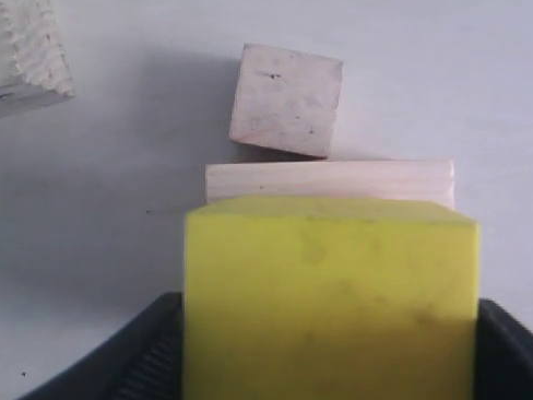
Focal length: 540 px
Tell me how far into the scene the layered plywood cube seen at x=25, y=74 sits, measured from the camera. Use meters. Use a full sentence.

Relative to the camera, the layered plywood cube seen at x=25, y=74 sits at a depth of 0.191 m.

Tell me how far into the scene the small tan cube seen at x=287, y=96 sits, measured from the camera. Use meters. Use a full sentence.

Relative to the camera, the small tan cube seen at x=287, y=96 sits at a depth of 0.206 m.

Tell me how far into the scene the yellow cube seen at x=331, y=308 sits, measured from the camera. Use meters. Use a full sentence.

Relative to the camera, the yellow cube seen at x=331, y=308 sits at a depth of 0.101 m.

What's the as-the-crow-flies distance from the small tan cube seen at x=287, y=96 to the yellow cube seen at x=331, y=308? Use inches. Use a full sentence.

The actual distance between the small tan cube seen at x=287, y=96 and the yellow cube seen at x=331, y=308 is close to 4.7 in.

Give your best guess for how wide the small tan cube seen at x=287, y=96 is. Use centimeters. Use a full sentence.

To grasp the small tan cube seen at x=287, y=96, the gripper must open about 3.8 cm.

